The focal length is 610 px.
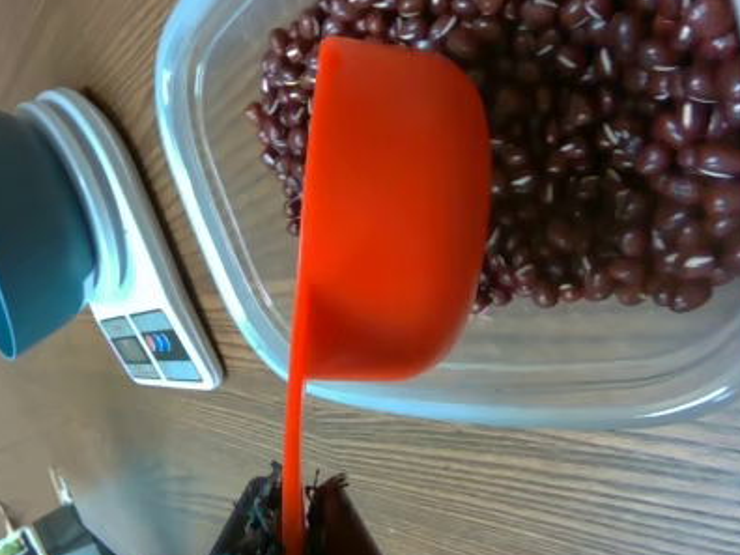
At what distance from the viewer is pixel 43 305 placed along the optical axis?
0.339 metres

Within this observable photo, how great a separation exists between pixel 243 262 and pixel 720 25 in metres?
0.134

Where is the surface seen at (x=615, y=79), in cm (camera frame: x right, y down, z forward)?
(4.9, -4.0, 12.7)

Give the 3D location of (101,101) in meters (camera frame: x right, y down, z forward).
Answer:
(-0.174, -0.114, 0.379)

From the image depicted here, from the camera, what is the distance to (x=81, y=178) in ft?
1.127

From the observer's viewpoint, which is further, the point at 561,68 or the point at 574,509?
the point at 574,509

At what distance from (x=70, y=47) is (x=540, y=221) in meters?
0.365

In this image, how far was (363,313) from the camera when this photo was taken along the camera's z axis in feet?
0.332

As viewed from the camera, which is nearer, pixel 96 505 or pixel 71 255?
pixel 71 255

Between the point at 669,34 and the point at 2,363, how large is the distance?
1.163m

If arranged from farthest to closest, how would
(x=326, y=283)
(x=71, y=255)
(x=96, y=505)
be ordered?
1. (x=96, y=505)
2. (x=71, y=255)
3. (x=326, y=283)

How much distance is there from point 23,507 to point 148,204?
3.099ft

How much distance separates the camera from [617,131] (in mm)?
129

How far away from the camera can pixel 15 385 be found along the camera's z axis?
102.8 centimetres

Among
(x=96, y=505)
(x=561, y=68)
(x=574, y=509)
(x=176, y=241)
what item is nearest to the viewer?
(x=561, y=68)

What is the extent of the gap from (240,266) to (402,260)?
0.099 m

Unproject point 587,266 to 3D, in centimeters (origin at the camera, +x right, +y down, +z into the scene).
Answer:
(4.8, -0.2, 13.9)

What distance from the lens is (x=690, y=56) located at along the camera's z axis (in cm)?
11.5

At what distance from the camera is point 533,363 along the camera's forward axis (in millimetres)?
212

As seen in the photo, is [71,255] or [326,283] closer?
[326,283]

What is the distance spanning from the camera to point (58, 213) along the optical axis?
1.095ft

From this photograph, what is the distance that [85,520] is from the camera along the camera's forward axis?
1062mm

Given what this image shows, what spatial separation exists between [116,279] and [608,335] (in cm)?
30.4
